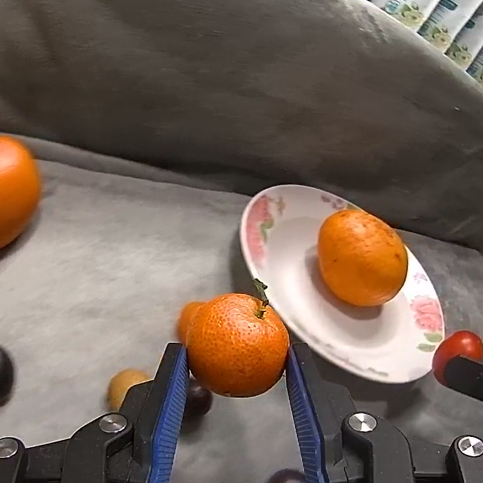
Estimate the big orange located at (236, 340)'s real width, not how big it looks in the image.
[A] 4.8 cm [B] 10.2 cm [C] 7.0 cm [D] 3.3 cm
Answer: [D]
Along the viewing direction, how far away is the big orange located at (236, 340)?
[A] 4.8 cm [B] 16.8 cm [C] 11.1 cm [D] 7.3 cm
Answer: [C]
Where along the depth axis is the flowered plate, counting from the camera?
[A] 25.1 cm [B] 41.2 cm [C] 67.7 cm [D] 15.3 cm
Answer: [A]
